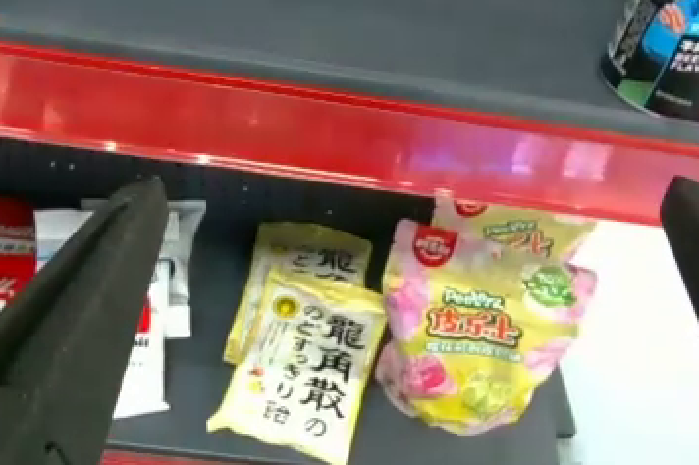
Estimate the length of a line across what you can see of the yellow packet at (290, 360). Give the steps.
Real span ~ 12.0 cm
Edge pixels: (249, 348), (366, 382)
Apparent span = sqrt((366 - 249)**2 + (382 - 348)**2) = 122 px
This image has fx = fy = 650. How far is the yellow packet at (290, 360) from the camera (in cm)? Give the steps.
Distance from the camera = focal length * real span / apparent span = 650 * 12.0 / 122 = 63.9 cm
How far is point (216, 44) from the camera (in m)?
0.29
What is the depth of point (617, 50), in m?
0.30
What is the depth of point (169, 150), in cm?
28.4
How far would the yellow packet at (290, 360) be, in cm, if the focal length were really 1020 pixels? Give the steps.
Distance from the camera = focal length * real span / apparent span = 1020 * 12.0 / 122 = 100.3 cm
